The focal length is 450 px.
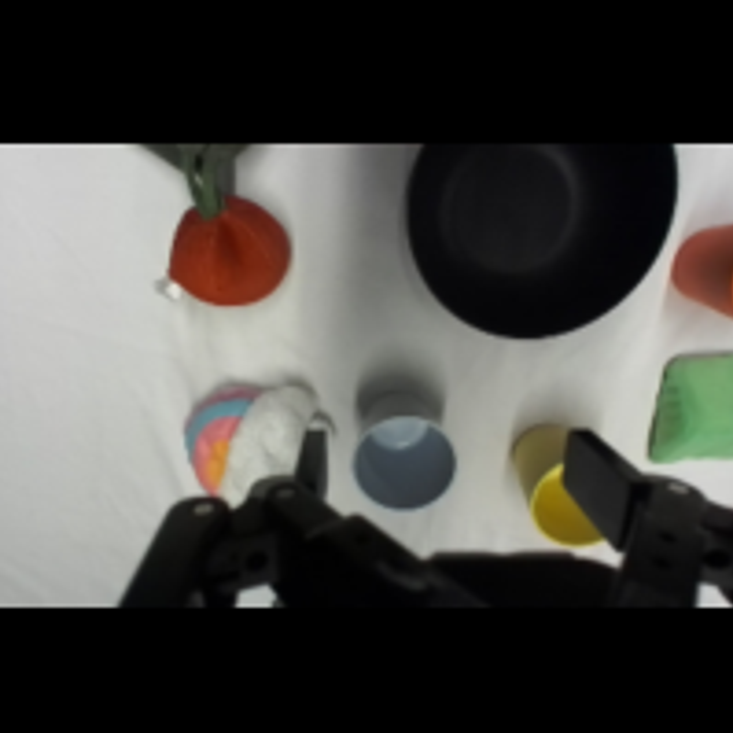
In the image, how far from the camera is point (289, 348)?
39.3cm

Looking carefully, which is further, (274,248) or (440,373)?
(440,373)

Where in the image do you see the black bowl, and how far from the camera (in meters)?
(543, 237), 0.359 meters

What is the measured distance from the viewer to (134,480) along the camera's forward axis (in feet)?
1.421

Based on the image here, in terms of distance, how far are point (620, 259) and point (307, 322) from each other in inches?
9.69

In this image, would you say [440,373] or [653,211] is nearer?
[653,211]

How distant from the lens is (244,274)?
1.119 feet

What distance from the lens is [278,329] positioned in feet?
1.276

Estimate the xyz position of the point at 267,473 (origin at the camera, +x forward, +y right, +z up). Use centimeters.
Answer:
(35.3, -7.9, -8.6)

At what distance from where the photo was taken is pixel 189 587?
0.080 metres

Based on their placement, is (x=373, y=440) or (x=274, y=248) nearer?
(x=274, y=248)

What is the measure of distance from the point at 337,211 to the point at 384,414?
0.167 m

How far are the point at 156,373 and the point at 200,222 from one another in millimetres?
151

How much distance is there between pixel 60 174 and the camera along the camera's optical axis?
360 mm

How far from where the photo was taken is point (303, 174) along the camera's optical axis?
1.166ft

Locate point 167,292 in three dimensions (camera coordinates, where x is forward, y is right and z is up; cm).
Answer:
(37.8, -16.8, 6.2)

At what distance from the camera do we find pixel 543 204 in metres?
0.353

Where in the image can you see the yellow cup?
(554,488)

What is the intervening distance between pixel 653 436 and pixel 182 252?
42.5 cm
